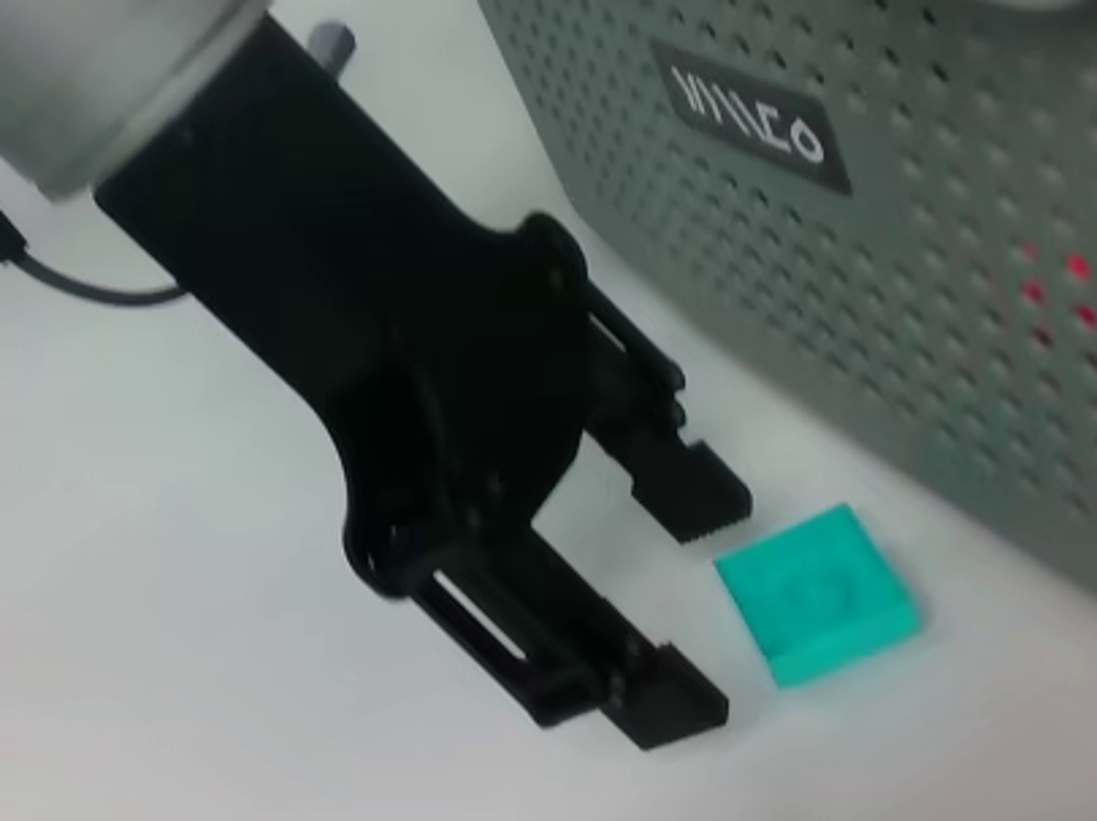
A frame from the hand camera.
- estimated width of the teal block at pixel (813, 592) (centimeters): 3.1
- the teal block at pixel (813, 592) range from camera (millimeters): 334
